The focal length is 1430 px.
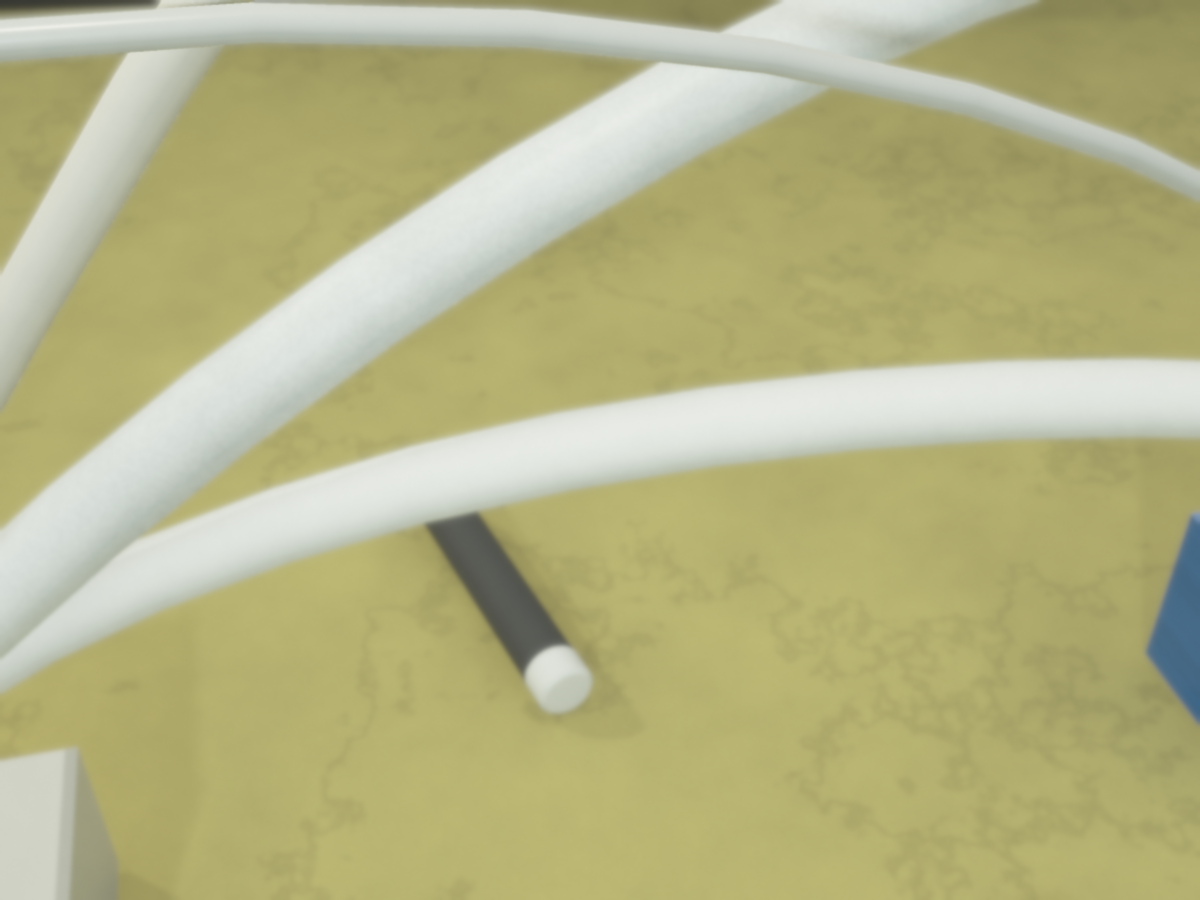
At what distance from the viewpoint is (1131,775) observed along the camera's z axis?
32.7 centimetres

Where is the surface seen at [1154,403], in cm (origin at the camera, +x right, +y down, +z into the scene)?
(7.9, -0.7, 20.4)

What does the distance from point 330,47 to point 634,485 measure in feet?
1.14

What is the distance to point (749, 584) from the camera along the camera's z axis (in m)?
0.38

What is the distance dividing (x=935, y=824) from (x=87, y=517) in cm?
20.1

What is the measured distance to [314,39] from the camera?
11.4cm

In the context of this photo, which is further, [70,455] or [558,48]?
[70,455]

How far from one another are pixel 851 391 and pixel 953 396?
1.4 cm

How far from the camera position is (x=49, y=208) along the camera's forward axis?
129 mm

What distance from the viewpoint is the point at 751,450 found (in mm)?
204

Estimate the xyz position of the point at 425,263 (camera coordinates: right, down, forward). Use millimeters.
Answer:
(-24, -25, 194)

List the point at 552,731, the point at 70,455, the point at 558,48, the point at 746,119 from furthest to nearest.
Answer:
the point at 70,455 → the point at 552,731 → the point at 746,119 → the point at 558,48

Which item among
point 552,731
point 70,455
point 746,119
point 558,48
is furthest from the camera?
point 70,455

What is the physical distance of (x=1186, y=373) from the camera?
0.675ft

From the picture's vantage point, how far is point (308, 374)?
197mm

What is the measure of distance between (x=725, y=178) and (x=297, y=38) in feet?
1.50

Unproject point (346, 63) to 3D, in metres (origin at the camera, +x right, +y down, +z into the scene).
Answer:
(-0.115, -0.176, 0.647)

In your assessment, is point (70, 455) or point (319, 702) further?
point (70, 455)

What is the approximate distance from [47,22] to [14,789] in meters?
0.20

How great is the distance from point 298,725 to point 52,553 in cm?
14.7

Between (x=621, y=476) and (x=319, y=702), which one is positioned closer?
(x=621, y=476)

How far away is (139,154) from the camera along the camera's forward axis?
0.412 ft

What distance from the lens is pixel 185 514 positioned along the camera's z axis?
40.1 centimetres
